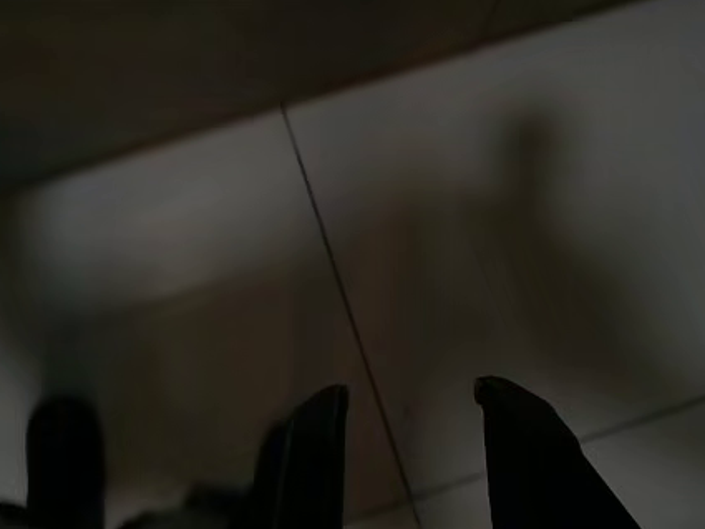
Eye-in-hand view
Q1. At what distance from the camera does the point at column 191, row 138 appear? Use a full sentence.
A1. Looking through the camera, the point at column 191, row 138 is about 69.7 cm away.

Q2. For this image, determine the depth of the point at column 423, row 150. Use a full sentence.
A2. In this image, the depth of the point at column 423, row 150 is roughly 69.1 cm.

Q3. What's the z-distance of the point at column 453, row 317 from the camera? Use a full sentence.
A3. Judging by eye, the point at column 453, row 317 is 67.1 cm from the camera.

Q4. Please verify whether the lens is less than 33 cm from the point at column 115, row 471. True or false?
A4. False

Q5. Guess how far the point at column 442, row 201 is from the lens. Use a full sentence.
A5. The depth of the point at column 442, row 201 is 68.5 cm.

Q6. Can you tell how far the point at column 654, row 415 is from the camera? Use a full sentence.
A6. The camera sees the point at column 654, row 415 at a depth of 67.5 cm.

